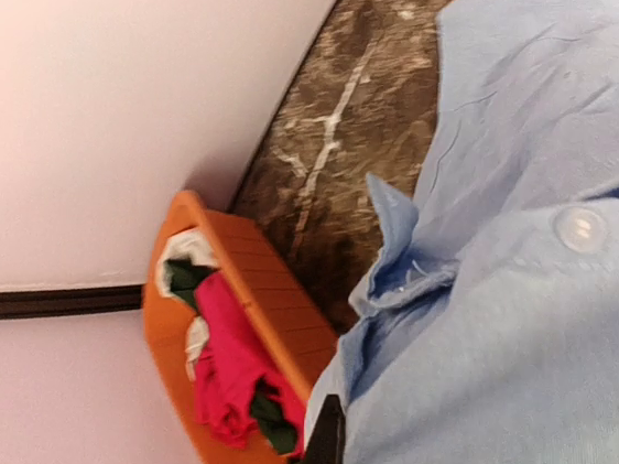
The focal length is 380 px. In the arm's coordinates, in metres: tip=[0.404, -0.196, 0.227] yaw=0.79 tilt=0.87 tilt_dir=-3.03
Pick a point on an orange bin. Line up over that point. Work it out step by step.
Orange bin: pixel (295, 332)
Spot straight below the gripper: (532, 299)
Error right in the picture: about -0.193 m
Error up in the picture: about -0.037 m
Picture right, in the arm's axes = (cos(yaw), sin(yaw)) = (cos(0.79), sin(0.79)) = (0.704, 0.710)
Picture up, in the arm's axes = (-sin(yaw), cos(yaw)) = (-0.710, 0.704)
Move = error right * picture right + error up * picture up = -0.193 * (0.704, 0.710) + (-0.037) * (-0.710, 0.704) = (-0.110, -0.163) m
Goal = tip + move = (0.404, -0.196) + (-0.110, -0.163) = (0.294, -0.359) m
Length of the move = sqrt((-0.110)^2 + (-0.163)^2) = 0.197 m
Lined up to begin with (within 0.02 m)? 0.197 >= 0.02, so no
